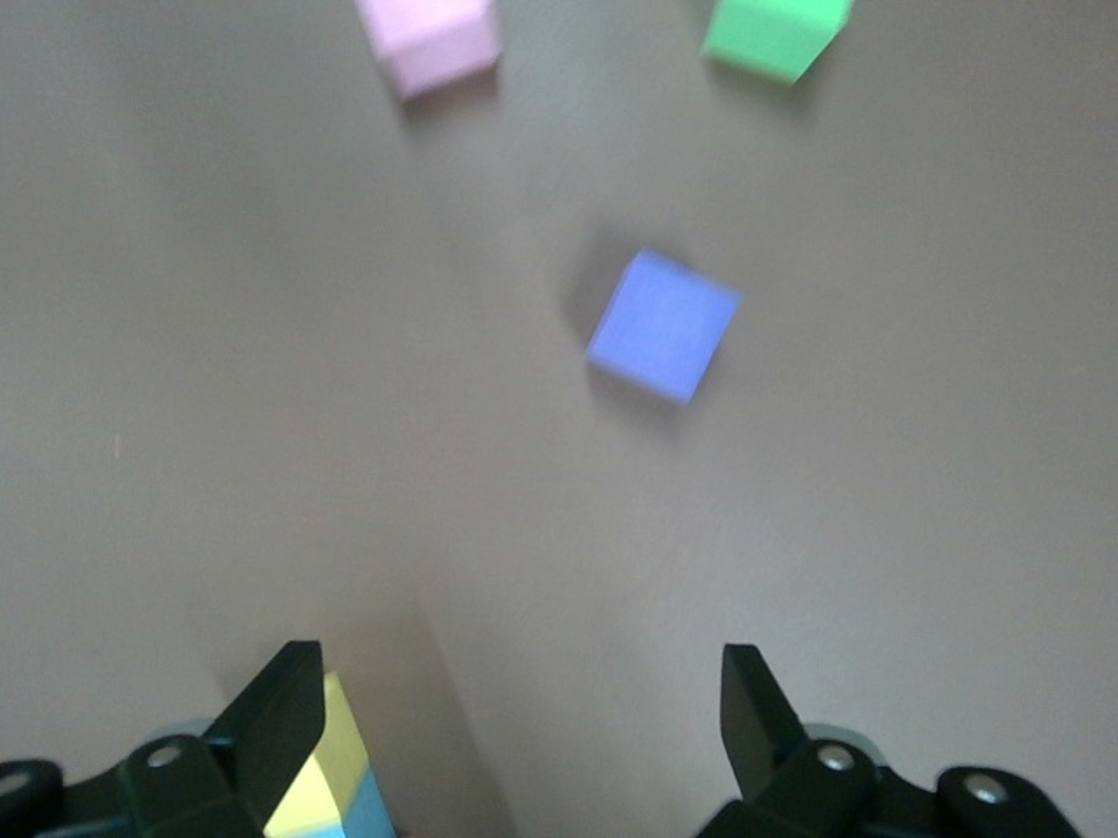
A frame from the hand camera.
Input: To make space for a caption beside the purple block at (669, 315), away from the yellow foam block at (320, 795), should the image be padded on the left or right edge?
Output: right
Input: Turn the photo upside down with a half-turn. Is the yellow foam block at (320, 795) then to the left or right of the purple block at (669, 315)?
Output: right
